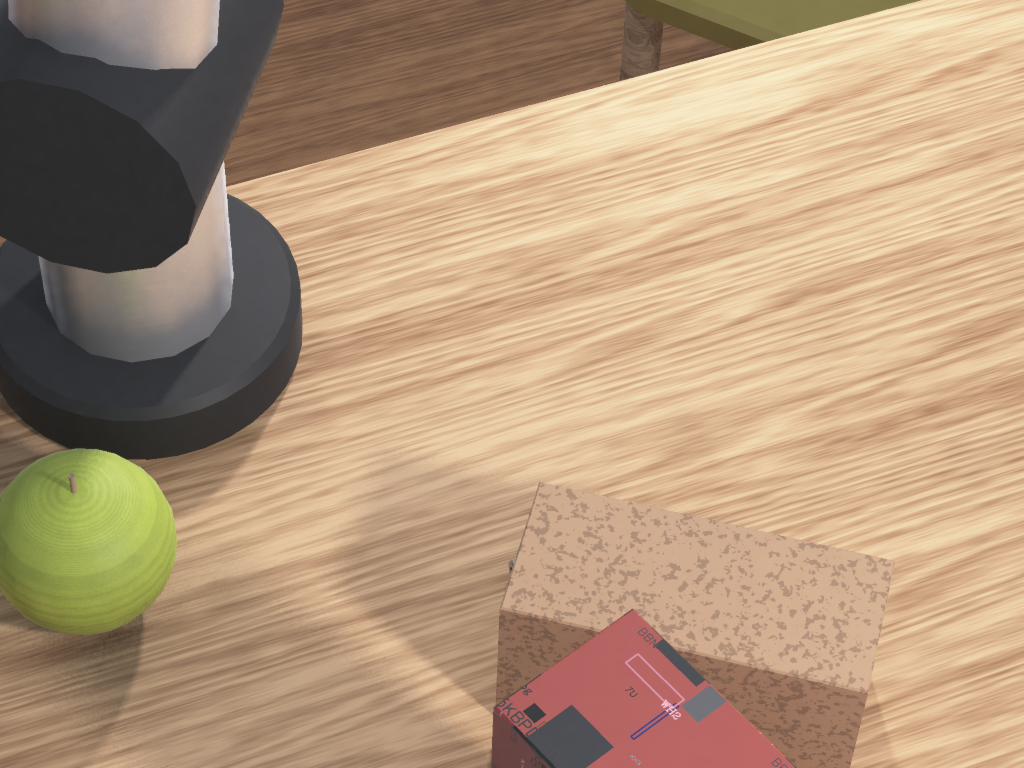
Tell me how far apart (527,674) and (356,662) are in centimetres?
8.2

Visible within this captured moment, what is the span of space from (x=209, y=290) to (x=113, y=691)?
173 millimetres

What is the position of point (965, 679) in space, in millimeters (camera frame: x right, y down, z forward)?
(184, 120, 1107)

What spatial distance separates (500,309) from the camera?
1.22 meters

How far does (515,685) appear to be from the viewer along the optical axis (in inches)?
42.04

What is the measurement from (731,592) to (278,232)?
29.1 cm

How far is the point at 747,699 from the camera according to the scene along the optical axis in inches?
40.69

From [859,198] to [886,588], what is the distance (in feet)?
0.93

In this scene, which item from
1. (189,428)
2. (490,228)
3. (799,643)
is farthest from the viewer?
(490,228)

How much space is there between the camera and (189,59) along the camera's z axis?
1030 millimetres

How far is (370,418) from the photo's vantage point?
118.1 centimetres

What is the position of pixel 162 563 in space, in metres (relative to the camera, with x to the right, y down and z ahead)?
(-0.139, 0.071, 1.081)

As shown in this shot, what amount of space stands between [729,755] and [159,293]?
353 mm

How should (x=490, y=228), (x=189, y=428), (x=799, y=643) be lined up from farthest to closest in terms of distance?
(x=490, y=228) > (x=189, y=428) > (x=799, y=643)

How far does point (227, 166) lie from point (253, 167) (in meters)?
0.02

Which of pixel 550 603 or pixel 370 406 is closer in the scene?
pixel 550 603

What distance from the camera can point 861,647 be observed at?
1022 millimetres

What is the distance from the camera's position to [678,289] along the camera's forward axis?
123.1 centimetres

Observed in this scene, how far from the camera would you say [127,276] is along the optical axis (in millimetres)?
1109

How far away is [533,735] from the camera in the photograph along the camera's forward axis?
89.5 cm

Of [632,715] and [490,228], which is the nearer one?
[632,715]

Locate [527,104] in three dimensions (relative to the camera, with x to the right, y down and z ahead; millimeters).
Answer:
(14, -251, 2450)
